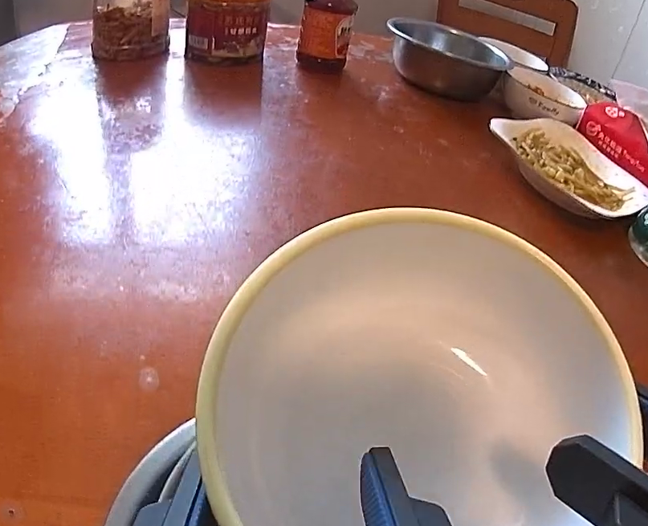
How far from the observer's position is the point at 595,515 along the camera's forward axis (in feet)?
0.295

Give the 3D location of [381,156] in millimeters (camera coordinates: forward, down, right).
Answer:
(429, -95, 51)

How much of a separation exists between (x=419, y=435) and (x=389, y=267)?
0.049 meters

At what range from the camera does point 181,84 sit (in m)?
0.484

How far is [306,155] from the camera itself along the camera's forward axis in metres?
0.407

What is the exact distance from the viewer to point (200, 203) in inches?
13.18

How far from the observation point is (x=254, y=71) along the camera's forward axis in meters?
0.536

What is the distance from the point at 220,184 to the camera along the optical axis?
0.356 metres

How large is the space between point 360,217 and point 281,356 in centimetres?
4.2

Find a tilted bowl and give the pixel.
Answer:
[422,367]

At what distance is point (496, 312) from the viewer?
13.9 centimetres

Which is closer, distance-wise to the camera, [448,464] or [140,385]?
[448,464]

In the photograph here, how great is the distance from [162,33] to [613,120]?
53.3 cm

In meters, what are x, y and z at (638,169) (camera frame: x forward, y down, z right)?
(0.460, -0.116, 0.347)

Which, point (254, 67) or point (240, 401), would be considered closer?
point (240, 401)

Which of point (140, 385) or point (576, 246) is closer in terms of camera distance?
point (140, 385)

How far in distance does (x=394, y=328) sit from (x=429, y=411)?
2.7 cm

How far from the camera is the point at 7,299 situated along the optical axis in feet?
0.799
